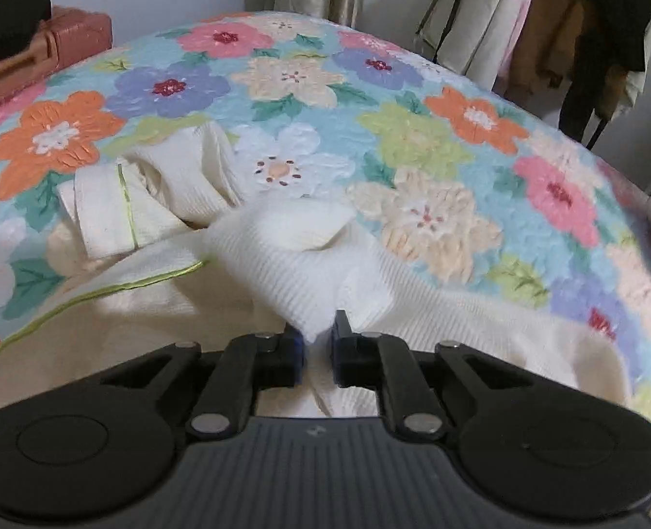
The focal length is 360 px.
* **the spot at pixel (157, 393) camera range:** 6.7cm
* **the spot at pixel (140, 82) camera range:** 39.0cm
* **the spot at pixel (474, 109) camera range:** 52.7cm
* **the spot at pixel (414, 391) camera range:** 7.1cm
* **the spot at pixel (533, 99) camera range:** 79.9cm
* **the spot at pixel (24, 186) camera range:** 25.5cm
